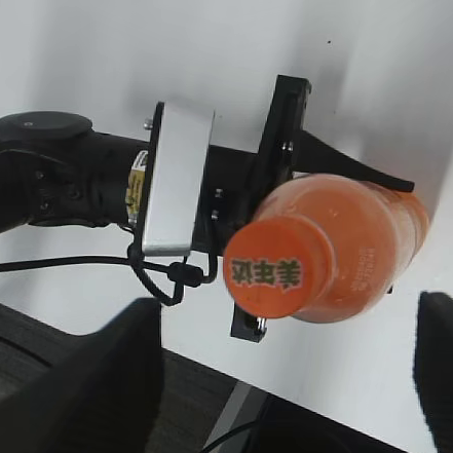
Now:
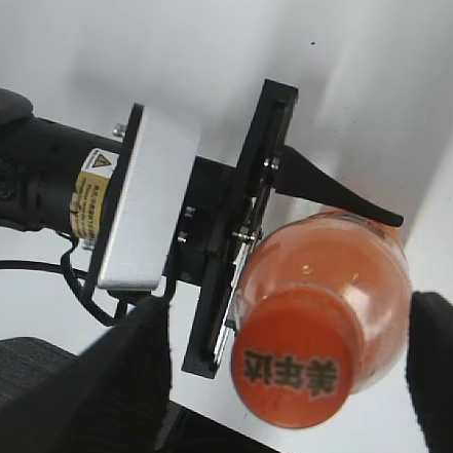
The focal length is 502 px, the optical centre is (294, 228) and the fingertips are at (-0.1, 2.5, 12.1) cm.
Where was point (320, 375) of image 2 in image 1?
[288, 272]
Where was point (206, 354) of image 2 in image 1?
[250, 321]
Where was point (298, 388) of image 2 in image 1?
[272, 284]
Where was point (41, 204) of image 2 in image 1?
[103, 201]
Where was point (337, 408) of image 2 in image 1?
[306, 301]
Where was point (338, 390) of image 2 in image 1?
[303, 283]
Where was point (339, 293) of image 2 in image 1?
[317, 222]
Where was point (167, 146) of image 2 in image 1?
[185, 131]
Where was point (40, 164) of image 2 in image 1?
[99, 167]
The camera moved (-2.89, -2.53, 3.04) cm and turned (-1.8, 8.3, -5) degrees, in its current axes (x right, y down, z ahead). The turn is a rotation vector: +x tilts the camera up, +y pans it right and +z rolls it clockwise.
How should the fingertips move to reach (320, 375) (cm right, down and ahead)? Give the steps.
In image 1: (288, 272)
Lens distortion: small
Without the rotation = (288, 272) rotated by (1.8, -8.3, 5) degrees = (212, 253)
Parallax in y = 253 - 375 = -122 px
Pixels from centre = 253 - 228 = 25 px
Depth = (focal length × move down - pixels from centre × move ahead) / parallax = (502 × (-2.53) - 25 × 3.04) / (-122) = (-1270.06 - 76) / (-122) = -1346.06 / (-122) = 11.0 cm
Right of the camera = (x - centre x) × depth / focal length = (320 - 294) × 11.0 / 502 = 0.6 cm
Down from the camera = (y - centre y) × depth / focal length = (375 - 228) × 11.0 / 502 = 3.2 cm
From the fingertips = (right, down, depth) - fingertips = (0.6, 3.2, 11.0) - (-0.1, 2.5, 12.1) = (0.7, 0.7, -1.1) cm
Is that point where the fingertips would close? yes
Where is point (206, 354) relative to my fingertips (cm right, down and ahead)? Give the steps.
In image 1: (250, 321)
Lens distortion: small
Without the rotation = (250, 321) rotated by (1.8, -8.3, 5) degrees = (168, 299)
Parallax in y = 299 - 354 = -55 px
Pixels from centre = 299 - 228 = 71 px
Depth = (focal length × move down - pixels from centre × move ahead) / parallax = (502 × (-2.53) - 71 × 3.04) / (-55) = (-1270.06 - 215.84) / (-55) = -1485.9 / (-55) = 27.0 cm
Right of the camera = (x - centre x) × depth / focal length = (206 - 294) × 27.0 / 502 = -4.7 cm
Down from the camera = (y - centre y) × depth / focal length = (354 - 228) × 27.0 / 502 = 6.8 cm
From the fingertips = (right, down, depth) - fingertips = (-4.7, 6.8, 27.0) - (-0.1, 2.5, 12.1) = (-4.6, 4.3, 14.9) cm
Is that point where the fingertips would close? no
